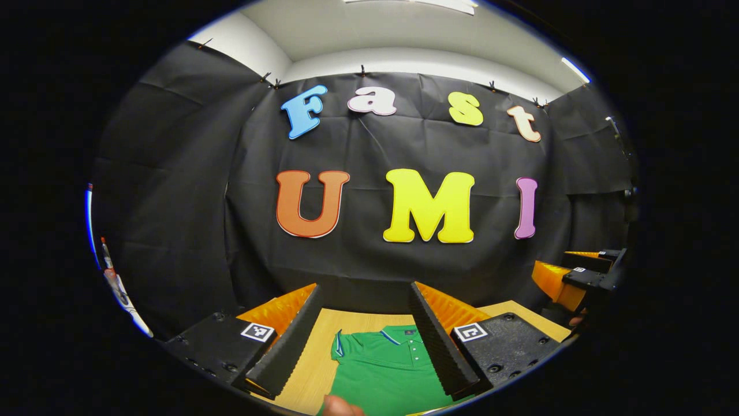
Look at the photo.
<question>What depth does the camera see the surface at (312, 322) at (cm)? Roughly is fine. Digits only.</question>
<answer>11</answer>
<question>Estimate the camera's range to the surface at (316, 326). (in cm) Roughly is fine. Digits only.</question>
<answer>47</answer>
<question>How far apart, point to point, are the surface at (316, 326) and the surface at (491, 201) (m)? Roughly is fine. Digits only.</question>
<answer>0.79</answer>
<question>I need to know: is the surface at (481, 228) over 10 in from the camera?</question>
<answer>yes</answer>
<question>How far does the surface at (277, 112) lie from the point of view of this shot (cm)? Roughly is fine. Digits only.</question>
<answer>78</answer>
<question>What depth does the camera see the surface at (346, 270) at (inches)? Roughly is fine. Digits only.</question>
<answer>25</answer>
